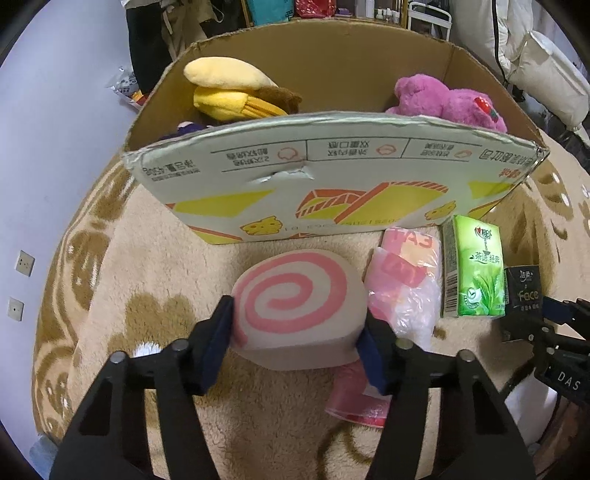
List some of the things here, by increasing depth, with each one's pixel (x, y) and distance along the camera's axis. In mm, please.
cardboard box: [342, 165], 91 mm
green tissue pack: [475, 280], 116 mm
yellow banana plush toy: [228, 89], 118 mm
pink plush toy: [419, 94], 126 mm
pink plastic package: [403, 279], 130 mm

